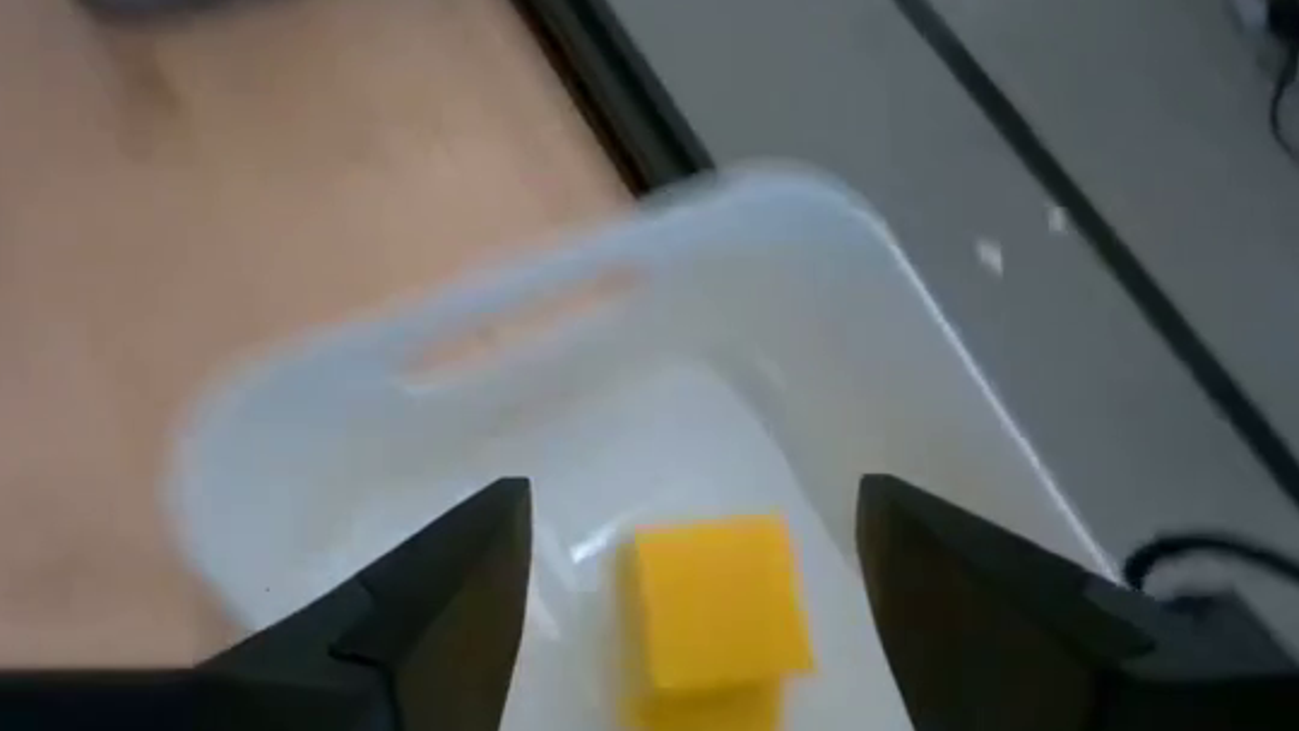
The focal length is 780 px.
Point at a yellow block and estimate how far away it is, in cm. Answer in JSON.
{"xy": [720, 614], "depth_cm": 16.8}
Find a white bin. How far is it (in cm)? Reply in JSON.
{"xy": [756, 373], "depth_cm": 21.6}
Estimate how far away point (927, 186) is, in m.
1.25
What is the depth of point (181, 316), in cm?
21.0
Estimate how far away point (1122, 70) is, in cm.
149.4
